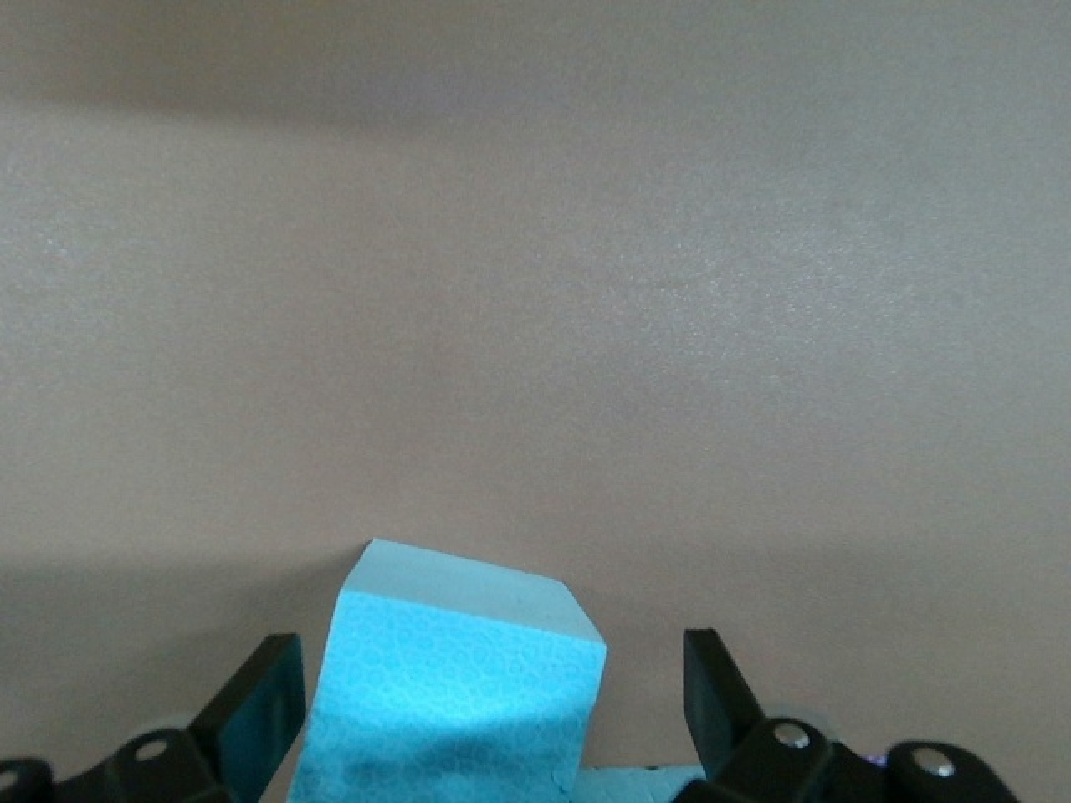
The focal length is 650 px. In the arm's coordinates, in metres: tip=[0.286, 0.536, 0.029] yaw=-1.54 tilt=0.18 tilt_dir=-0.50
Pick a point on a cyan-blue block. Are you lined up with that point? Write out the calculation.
Cyan-blue block: at (462, 670)
Going straight down, the gripper lands at: (496, 639)
Error right in the image ~ -0.008 m
Error up in the image ~ 0.002 m
Image right, in the arm's axes = (cos(yaw), sin(yaw)) = (cos(-1.54), sin(-1.54)) = (0.031, -1.000)
Image up, in the arm's axes = (-sin(yaw), cos(yaw)) = (1.000, 0.031)
Move = error right * image right + error up * image up = -0.008 * (0.031, -1.000) + 0.002 * (1.000, 0.031) = (0.002, 0.008) m
Goal = tip + move = (0.286, 0.536) + (0.002, 0.008) = (0.288, 0.544) m
Distance to move = sqrt(0.002**2 + 0.008**2) = 0.008 m
Lined up (within 0.02 m)? 0.008 < 0.02, so yes
